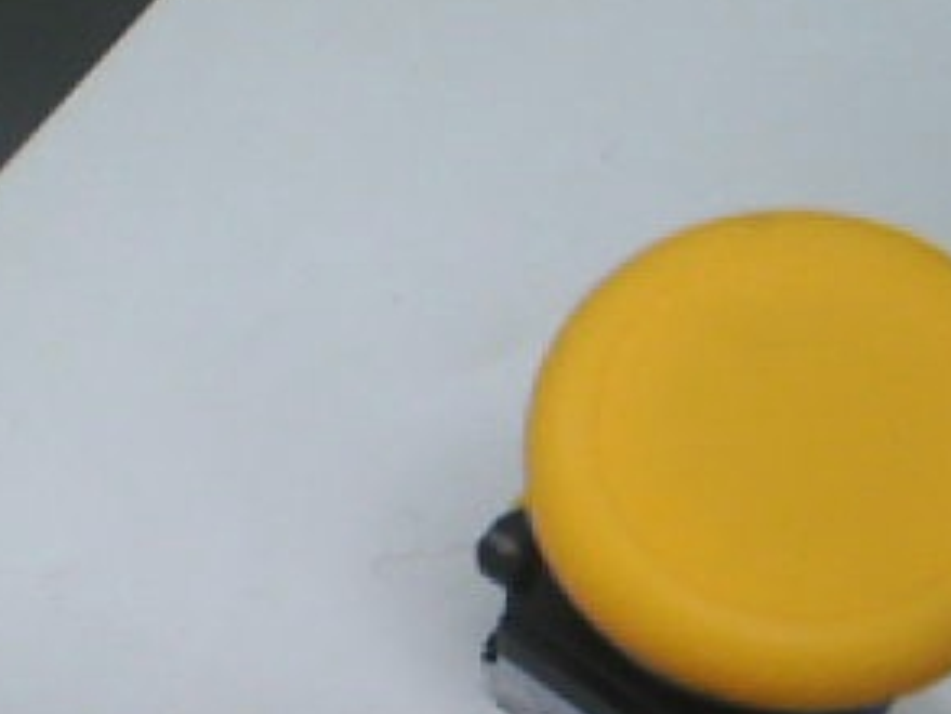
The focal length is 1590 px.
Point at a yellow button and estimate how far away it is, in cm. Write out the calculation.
Position in the image: (800, 439)
Edge pixels: (798, 212), (798, 709)
Size in the image = 709 - 212 = 497 px
Actual size ≈ 3.7 cm
Distance = focal length · actual size / size in the image = 1590 · 3.7 / 497 = 11.8 cm
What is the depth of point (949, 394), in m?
0.113
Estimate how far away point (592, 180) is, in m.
0.207
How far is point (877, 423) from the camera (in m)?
0.112
